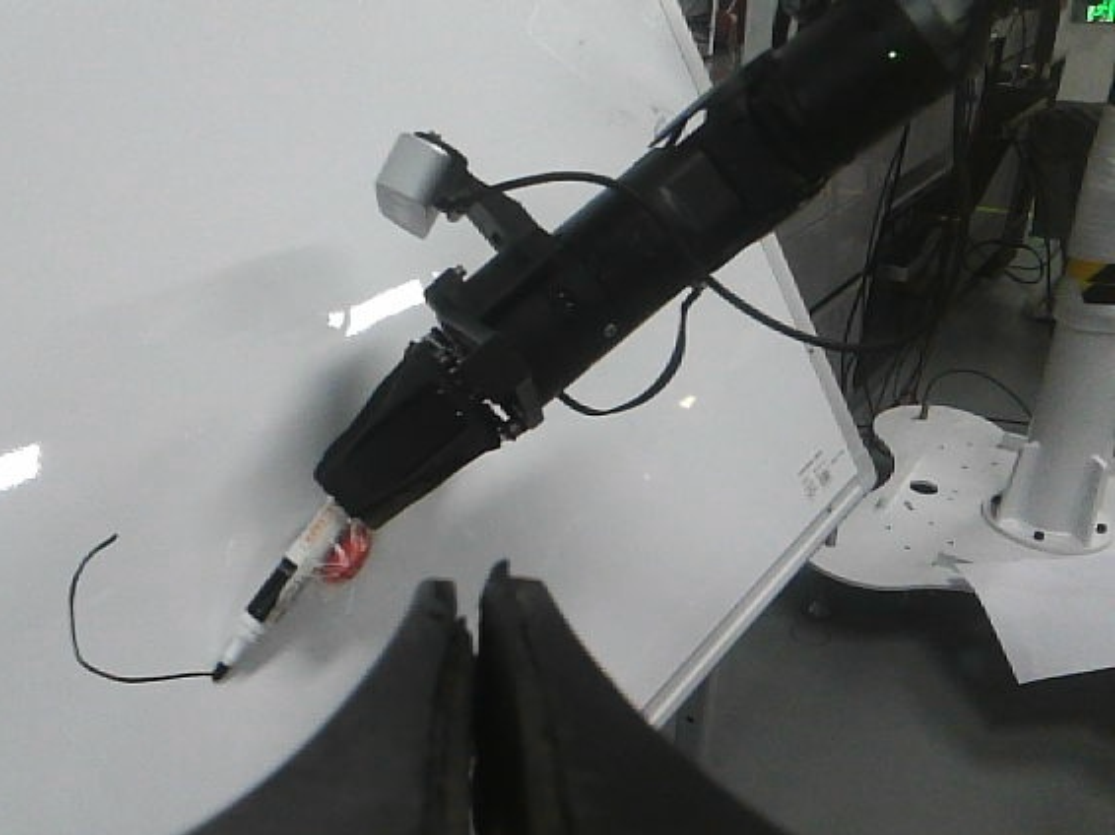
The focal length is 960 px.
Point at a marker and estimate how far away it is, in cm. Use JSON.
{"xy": [312, 546], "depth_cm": 40.5}
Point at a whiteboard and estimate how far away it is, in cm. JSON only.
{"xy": [127, 247], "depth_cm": 41.9}
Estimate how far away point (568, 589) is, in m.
0.542
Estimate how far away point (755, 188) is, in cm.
38.8
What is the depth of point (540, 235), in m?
0.398
